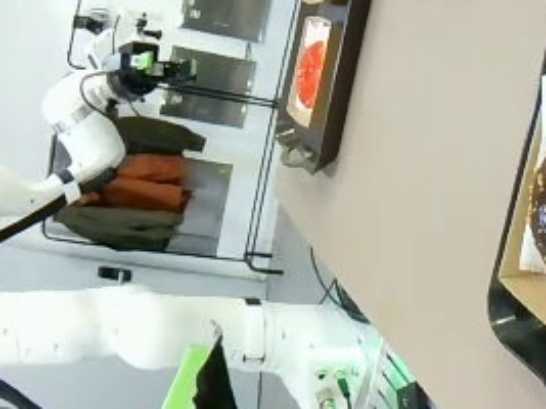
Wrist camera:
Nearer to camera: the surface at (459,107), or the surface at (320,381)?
That would be the surface at (459,107).
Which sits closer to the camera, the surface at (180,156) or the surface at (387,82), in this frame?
the surface at (387,82)
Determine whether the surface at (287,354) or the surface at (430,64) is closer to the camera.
Looks like the surface at (430,64).
